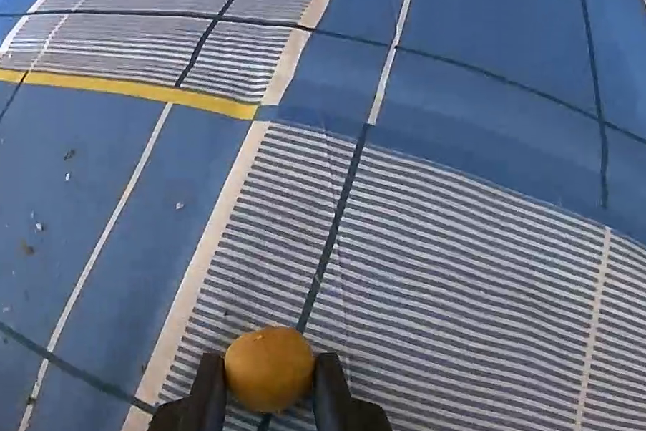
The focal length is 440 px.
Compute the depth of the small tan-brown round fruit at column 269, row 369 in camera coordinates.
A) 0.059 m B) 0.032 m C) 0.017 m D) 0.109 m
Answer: D
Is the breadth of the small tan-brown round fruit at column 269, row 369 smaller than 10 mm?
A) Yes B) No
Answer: B
